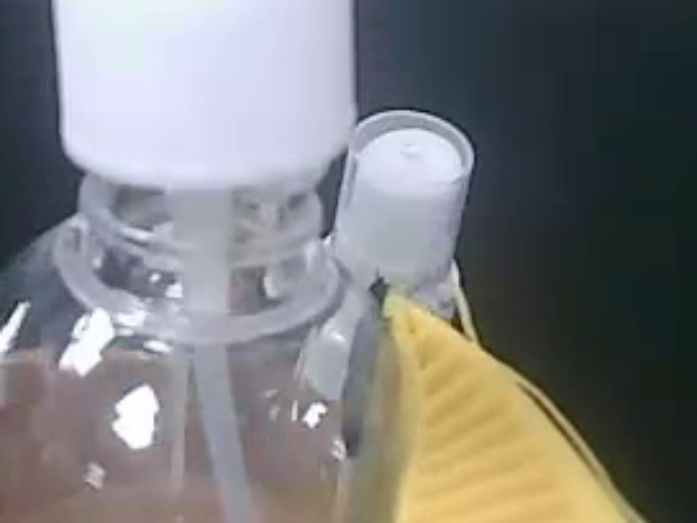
How far is point (360, 16) away from point (434, 280) in mm? -> About 348 mm.
How far is point (493, 503) away from point (664, 3) in mm? -> About 477 mm.
How far is point (180, 185) away from point (96, 408) in mm? -> About 22 mm.
What's the camera's distance to point (664, 3) in mm? -> About 540 mm.
Point (180, 185) or point (360, 16): which one is farther away from the camera? -> Point (360, 16).
depth of point (493, 503)
Measure in mm. -> About 101 mm.
What depth does the camera see point (144, 137) at in mm? -> About 87 mm.
